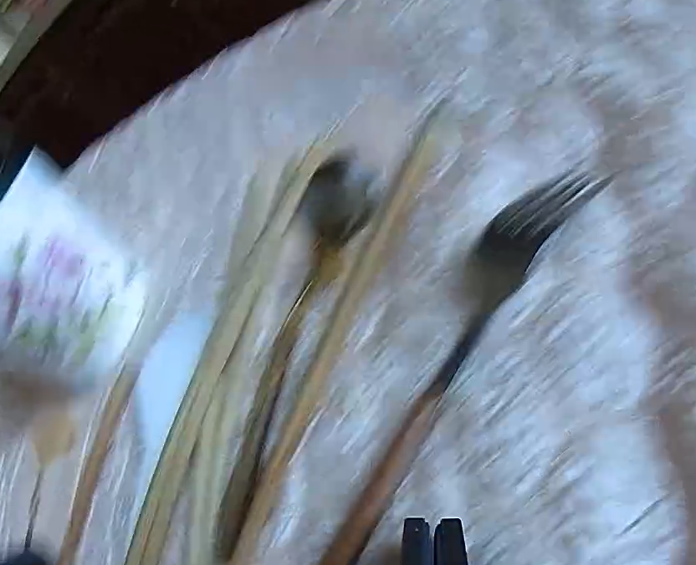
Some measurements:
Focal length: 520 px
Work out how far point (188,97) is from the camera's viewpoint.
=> 31.2 cm
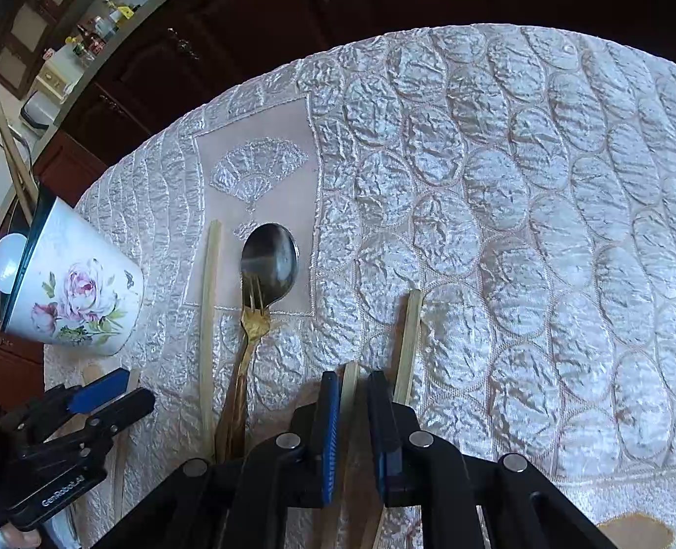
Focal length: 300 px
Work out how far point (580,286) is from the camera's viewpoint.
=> 9.7 cm
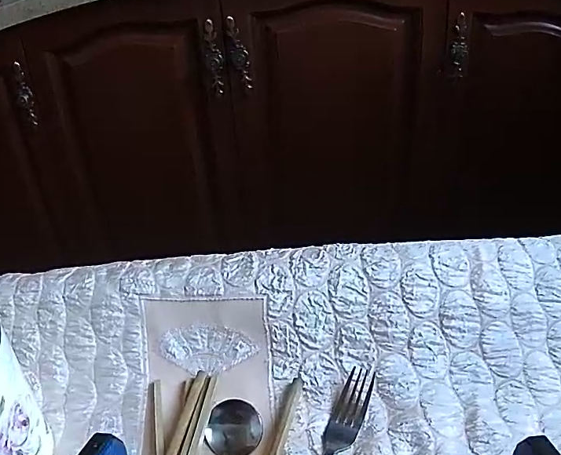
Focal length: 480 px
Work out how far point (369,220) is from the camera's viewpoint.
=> 104.4 cm
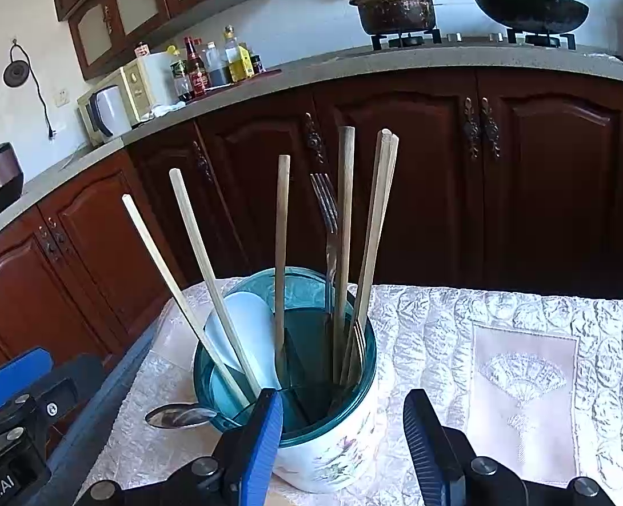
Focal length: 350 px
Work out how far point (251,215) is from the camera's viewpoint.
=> 114.4 cm
